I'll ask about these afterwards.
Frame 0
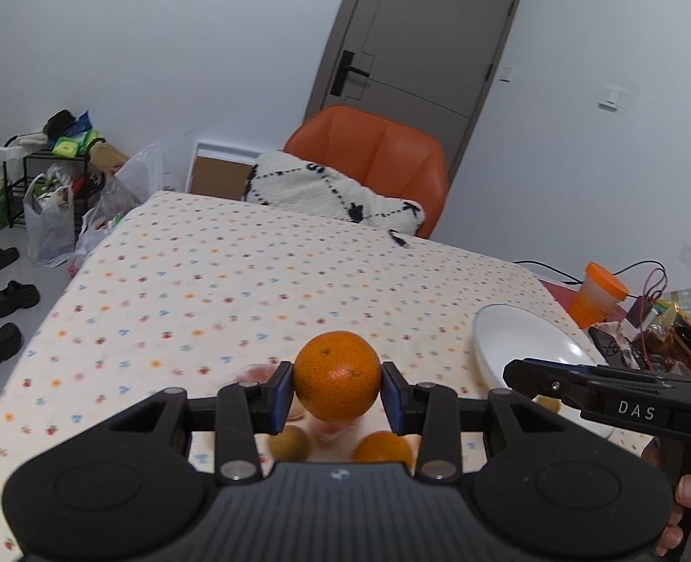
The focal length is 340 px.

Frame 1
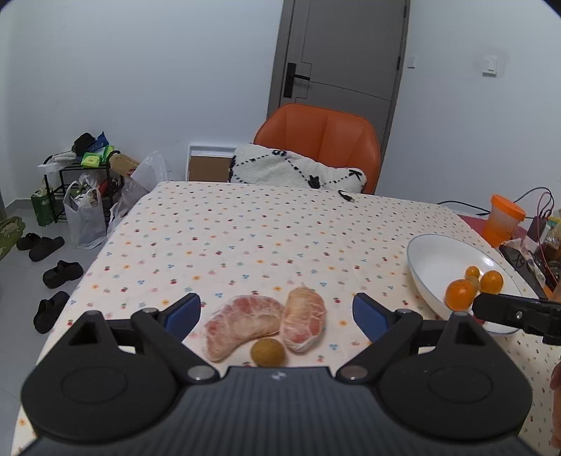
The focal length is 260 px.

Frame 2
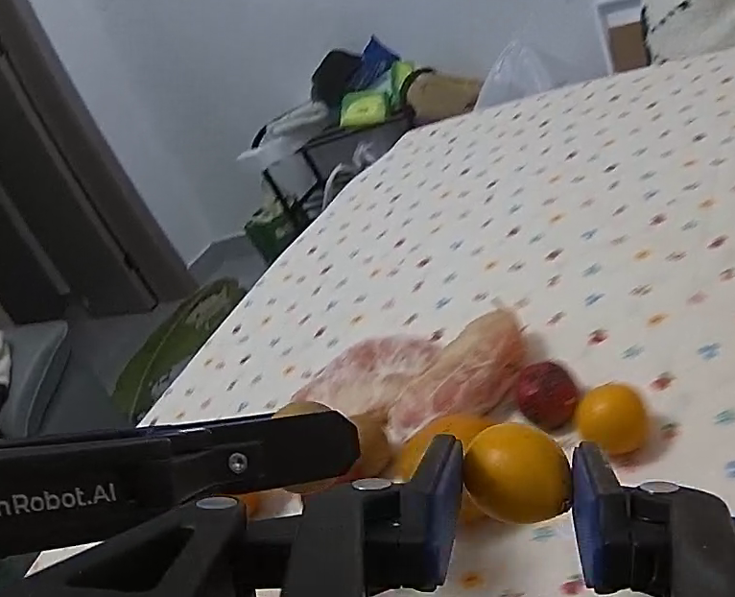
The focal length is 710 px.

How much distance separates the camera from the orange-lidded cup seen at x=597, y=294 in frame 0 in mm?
492 millimeters

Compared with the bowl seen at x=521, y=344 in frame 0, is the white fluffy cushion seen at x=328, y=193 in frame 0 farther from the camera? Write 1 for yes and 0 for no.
1

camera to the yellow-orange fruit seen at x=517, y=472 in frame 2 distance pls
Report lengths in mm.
127 millimeters

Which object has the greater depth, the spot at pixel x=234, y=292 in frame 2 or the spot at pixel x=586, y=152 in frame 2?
the spot at pixel x=234, y=292 in frame 2

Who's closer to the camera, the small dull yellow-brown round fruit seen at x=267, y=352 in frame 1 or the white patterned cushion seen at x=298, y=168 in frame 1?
the small dull yellow-brown round fruit

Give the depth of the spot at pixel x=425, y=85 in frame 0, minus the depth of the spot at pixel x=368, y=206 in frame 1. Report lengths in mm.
1000 millimeters

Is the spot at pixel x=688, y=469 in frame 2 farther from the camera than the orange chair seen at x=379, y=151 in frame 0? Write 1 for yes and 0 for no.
0

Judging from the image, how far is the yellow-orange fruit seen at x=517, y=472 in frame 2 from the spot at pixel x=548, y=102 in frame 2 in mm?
481 millimeters

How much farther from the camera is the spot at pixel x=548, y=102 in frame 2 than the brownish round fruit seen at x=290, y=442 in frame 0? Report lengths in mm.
365 millimeters

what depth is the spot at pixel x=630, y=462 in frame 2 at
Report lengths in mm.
225 millimeters

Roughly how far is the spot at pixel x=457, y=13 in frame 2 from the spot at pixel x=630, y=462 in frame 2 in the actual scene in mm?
1828 millimeters

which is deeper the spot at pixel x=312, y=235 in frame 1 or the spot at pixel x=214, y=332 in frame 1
the spot at pixel x=312, y=235 in frame 1

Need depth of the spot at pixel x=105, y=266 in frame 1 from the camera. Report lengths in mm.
261 millimeters

